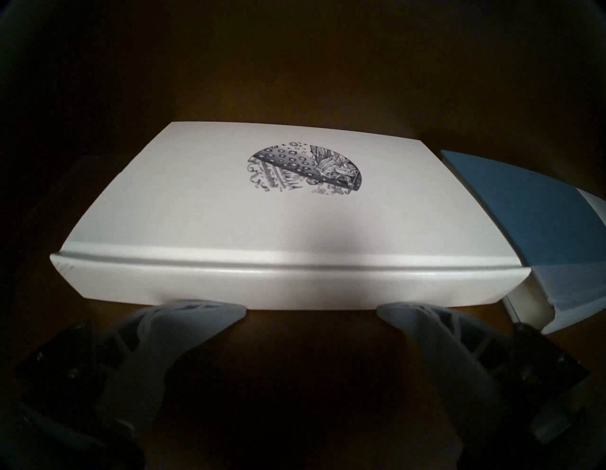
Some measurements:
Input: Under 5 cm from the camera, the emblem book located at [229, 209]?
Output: nope
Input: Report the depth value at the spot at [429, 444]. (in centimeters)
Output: 7.4
